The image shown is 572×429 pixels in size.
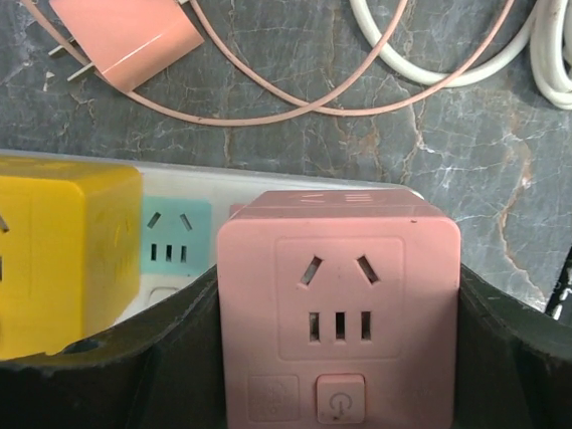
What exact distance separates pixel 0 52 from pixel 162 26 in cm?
8.1

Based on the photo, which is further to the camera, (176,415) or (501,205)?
(501,205)

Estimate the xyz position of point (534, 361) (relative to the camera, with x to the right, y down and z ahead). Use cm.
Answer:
(3.9, 2.3, 6.3)

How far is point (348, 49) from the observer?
0.211 metres

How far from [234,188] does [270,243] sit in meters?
0.094

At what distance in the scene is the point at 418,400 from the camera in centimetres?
10.6

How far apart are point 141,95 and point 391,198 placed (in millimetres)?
140

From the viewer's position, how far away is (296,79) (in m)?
0.214

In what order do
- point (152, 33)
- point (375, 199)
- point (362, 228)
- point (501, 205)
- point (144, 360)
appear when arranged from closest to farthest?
1. point (144, 360)
2. point (362, 228)
3. point (375, 199)
4. point (152, 33)
5. point (501, 205)

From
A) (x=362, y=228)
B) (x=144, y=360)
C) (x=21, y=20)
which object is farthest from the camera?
(x=21, y=20)

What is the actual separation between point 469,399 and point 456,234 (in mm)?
39

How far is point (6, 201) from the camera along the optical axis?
0.439ft

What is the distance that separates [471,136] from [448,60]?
0.135ft

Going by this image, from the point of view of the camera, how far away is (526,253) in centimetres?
23.4

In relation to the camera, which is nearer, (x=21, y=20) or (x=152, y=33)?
(x=152, y=33)

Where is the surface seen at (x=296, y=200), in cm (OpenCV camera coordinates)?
(0.3, -0.4, 12.8)

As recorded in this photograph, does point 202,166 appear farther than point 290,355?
Yes

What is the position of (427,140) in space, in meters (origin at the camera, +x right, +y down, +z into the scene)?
(0.075, -0.039, 0.221)

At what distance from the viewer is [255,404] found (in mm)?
109

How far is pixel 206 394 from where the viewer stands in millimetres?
103

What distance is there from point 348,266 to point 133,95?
153mm

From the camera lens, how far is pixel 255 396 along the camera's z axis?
4.30 inches

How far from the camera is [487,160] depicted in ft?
0.732
